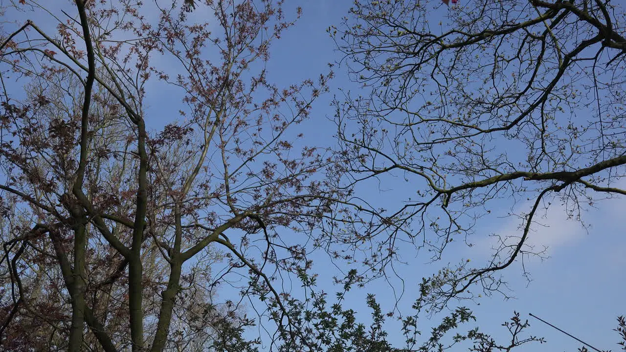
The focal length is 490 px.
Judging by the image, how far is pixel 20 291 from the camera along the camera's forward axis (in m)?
5.42

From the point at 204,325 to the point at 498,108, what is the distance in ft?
14.9

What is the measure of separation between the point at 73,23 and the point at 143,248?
16.2 ft

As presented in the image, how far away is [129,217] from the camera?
256 inches

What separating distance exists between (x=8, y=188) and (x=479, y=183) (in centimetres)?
532

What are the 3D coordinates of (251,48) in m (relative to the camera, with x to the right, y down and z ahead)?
(-0.97, -2.01, 7.67)

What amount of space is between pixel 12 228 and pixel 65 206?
1.13m

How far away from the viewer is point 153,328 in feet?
36.4

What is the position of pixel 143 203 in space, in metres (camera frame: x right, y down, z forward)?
(-1.87, 0.30, 5.37)

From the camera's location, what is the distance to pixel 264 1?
25.6ft

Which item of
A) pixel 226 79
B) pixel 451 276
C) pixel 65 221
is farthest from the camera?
pixel 226 79

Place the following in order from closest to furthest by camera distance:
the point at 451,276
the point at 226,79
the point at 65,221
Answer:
the point at 65,221
the point at 451,276
the point at 226,79

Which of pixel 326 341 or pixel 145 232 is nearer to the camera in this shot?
pixel 326 341

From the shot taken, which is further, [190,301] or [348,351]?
[190,301]

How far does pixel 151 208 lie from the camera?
5.59 meters

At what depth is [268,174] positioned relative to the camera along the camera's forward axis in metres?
6.93

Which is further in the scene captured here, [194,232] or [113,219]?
[194,232]

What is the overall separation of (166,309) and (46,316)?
149 cm

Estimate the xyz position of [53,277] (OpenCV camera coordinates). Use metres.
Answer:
(-4.63, 1.81, 8.70)

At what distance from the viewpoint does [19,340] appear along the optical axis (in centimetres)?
684

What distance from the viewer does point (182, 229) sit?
652 centimetres

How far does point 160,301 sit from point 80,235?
8.96 ft

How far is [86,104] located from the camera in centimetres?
497
